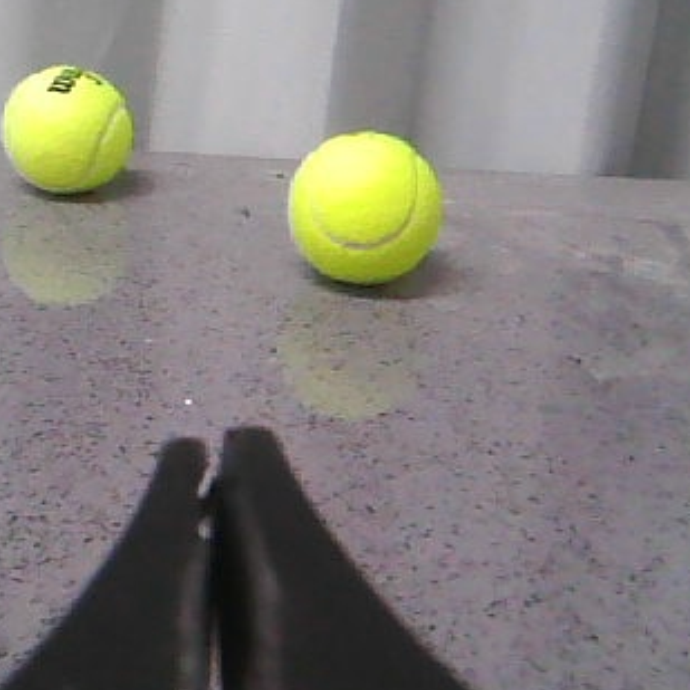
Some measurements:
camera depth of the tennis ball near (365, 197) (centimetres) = 46
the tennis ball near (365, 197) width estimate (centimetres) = 7
